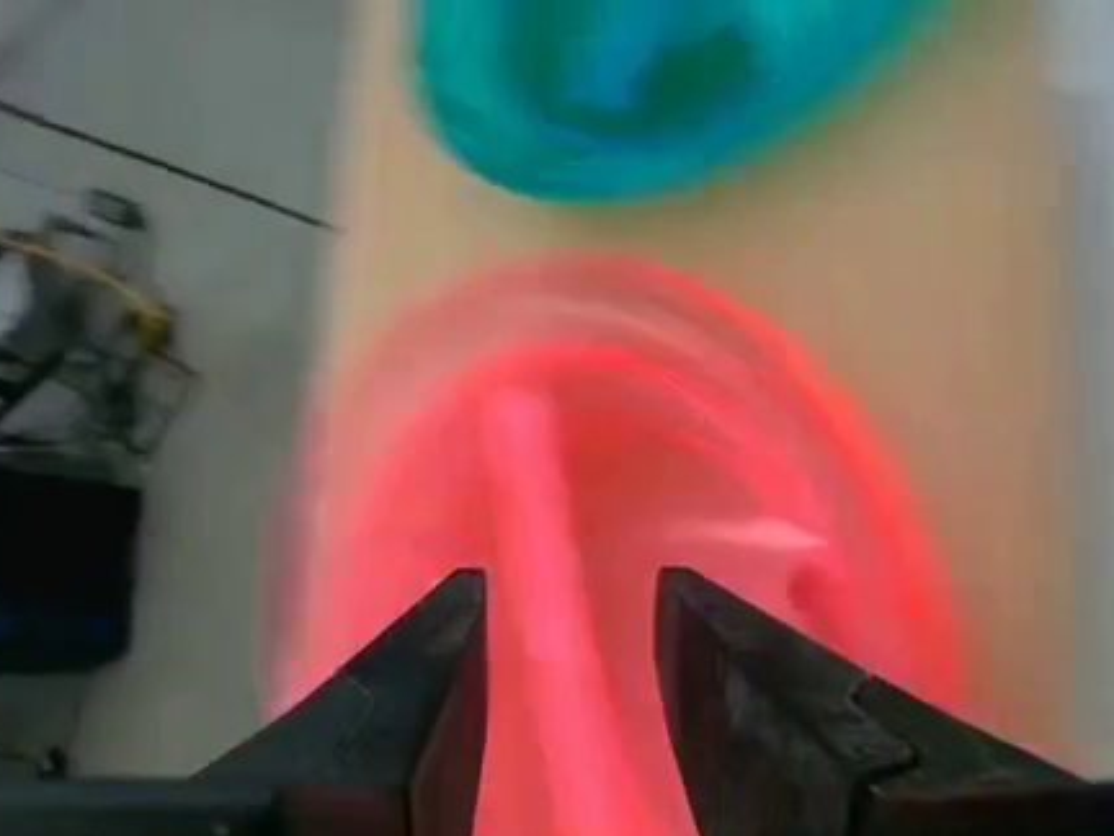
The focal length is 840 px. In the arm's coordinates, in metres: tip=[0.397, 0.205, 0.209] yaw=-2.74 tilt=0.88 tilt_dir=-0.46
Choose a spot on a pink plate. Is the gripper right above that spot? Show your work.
Pink plate: pixel (756, 491)
Where the gripper would land: (758, 644)
Error right in the picture ≈ 0.003 m
Error up in the picture ≈ 0.028 m
Picture right, in the arm's axes = (cos(yaw), sin(yaw)) = (cos(-2.74), sin(-2.74)) = (-0.920, -0.391)
Picture up, in the arm's axes = (-sin(yaw), cos(yaw)) = (0.391, -0.920)
Move = error right · picture right + error up · picture up = 0.003 · (-0.920, -0.391) + 0.028 · (0.391, -0.920) = (0.008, -0.027) m
Target = tip + move = (0.397, 0.205) + (0.008, -0.027) = (0.405, 0.178) m
Distance to move = √(0.008² + (-0.027)²) = 0.028 m
Lined up (within 0.02 m)? 0.028 ≥ 0.02, so no
